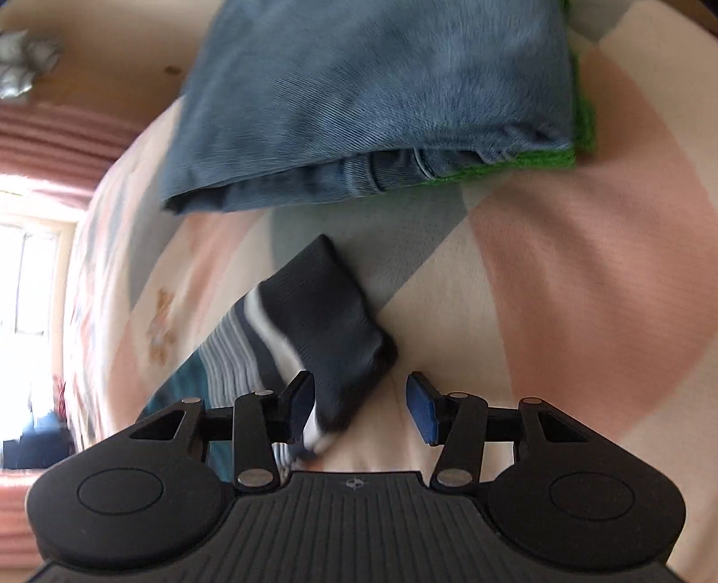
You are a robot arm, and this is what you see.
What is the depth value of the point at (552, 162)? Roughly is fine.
Approx. 12 centimetres
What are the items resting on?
A bed-like surface with a geometric-patterned cover
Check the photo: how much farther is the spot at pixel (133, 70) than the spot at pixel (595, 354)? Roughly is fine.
Approx. 105 centimetres
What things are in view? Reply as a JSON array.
["folded blue denim fabric", "green fabric", "folded dark striped cloth", "patterned bedding", "black gripper", "pink curtain", "window"]
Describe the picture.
A black two-fingered gripper is over a dark striped folded cloth on patterned bedding, with folded blue denim and something green nearby and a window in the background.
